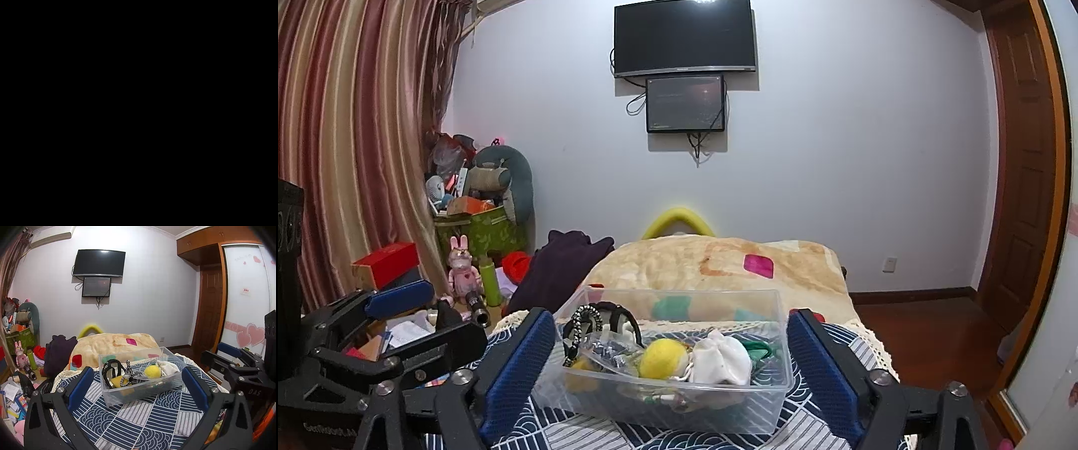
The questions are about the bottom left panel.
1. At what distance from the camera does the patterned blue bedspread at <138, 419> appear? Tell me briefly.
I'd say 0.20 meters.
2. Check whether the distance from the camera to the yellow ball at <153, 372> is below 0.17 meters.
no
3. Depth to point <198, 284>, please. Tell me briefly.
Around 1.92 meters.
